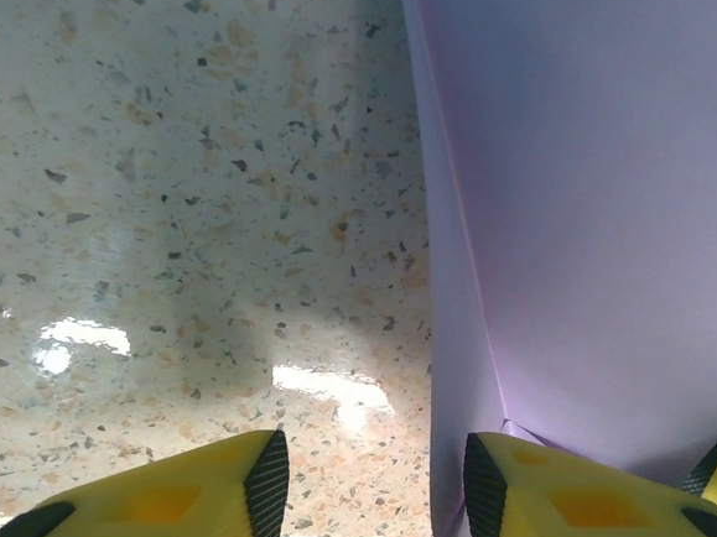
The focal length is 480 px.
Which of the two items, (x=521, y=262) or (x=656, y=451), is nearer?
(x=521, y=262)

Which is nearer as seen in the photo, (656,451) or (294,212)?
(294,212)

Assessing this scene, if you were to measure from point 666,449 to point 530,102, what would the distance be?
114 mm

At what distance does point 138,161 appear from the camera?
0.09 m

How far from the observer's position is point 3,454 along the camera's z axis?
0.322 feet

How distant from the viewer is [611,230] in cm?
11.4

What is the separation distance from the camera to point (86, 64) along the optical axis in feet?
0.26

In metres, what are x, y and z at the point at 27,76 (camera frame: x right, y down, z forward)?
(-0.053, -0.031, 0.078)

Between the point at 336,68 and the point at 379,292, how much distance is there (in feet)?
0.15

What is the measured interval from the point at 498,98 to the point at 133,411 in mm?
100

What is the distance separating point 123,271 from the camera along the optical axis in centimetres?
9.2

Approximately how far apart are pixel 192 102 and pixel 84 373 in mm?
57

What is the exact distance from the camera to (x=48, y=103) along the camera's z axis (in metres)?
0.08

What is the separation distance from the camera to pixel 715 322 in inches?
5.23

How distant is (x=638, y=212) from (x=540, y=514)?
83 millimetres

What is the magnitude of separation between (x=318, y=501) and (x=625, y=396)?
9.0 centimetres

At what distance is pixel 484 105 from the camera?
0.319 feet

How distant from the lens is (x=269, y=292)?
10.0cm

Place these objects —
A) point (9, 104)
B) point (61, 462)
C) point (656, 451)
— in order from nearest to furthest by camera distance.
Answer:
point (9, 104) < point (61, 462) < point (656, 451)

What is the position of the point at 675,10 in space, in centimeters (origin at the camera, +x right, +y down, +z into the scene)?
(6.5, -5.3, 9.8)

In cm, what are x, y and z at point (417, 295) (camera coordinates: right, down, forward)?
(1.3, 0.6, 10.9)

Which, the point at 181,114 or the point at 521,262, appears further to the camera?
the point at 521,262

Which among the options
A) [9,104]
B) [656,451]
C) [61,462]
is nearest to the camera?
[9,104]
